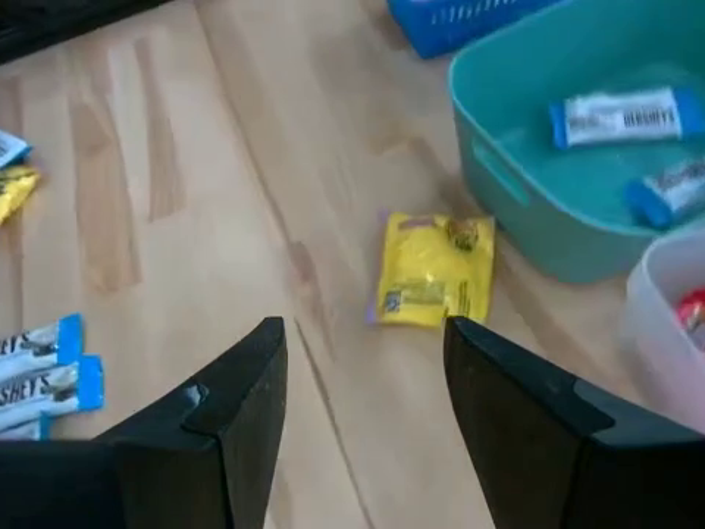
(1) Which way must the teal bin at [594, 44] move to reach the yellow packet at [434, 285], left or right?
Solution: Left
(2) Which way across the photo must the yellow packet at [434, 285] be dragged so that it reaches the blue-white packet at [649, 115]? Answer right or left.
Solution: Right
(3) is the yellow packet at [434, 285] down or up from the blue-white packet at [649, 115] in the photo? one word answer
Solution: Down
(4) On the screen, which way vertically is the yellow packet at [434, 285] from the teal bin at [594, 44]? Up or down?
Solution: Down
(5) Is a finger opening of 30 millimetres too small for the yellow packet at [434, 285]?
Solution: Yes
